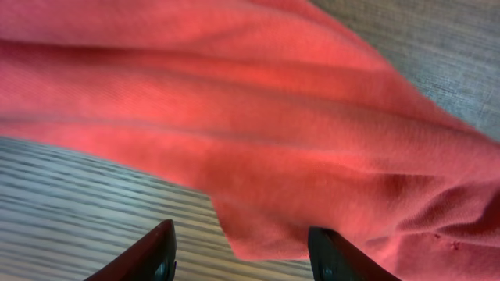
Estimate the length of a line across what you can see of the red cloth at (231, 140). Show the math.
True size ≈ 23.8 cm
Endpoints: (32, 140), (490, 140)
Apparent size = 490 - 32 = 458 px
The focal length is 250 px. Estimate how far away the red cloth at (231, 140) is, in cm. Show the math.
Distance from the camera = focal length * true size / apparent size = 250 * 23.8 / 458 = 13.0 cm
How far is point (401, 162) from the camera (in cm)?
12.1
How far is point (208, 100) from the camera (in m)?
0.12
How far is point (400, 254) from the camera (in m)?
0.14
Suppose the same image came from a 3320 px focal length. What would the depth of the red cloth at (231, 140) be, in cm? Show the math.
Distance from the camera = focal length * true size / apparent size = 3320 * 23.8 / 458 = 172.5 cm
